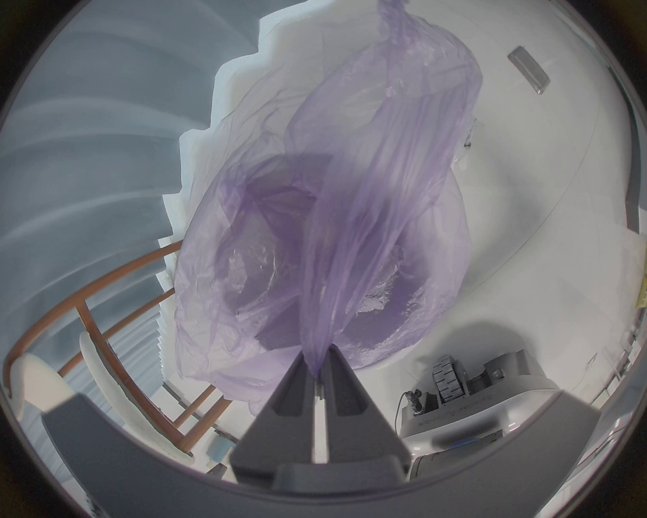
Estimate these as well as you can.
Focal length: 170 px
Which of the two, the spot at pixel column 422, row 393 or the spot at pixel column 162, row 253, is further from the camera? the spot at pixel column 422, row 393
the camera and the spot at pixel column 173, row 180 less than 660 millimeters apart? yes
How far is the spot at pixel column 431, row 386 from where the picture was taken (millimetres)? 444 millimeters
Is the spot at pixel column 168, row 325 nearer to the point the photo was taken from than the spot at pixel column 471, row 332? no
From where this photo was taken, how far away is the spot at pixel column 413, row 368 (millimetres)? 443 millimeters
